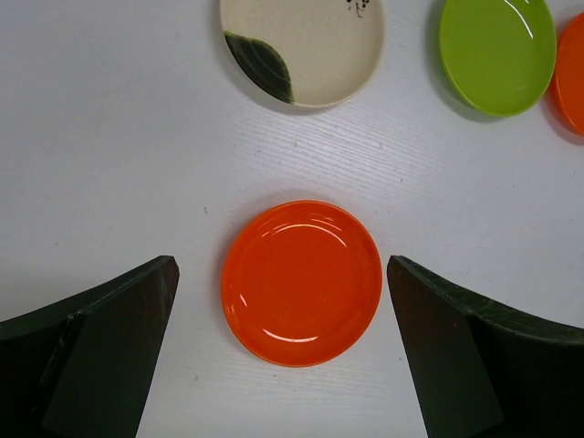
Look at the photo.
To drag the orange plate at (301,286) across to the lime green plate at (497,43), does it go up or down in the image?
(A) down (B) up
B
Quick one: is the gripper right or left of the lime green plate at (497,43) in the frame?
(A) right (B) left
B
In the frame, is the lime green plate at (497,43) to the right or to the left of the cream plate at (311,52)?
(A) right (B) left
A
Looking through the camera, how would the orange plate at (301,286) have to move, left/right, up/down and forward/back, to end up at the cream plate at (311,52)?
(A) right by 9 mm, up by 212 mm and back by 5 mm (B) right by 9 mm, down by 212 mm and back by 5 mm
A
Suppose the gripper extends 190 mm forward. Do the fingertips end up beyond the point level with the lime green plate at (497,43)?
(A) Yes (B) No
B
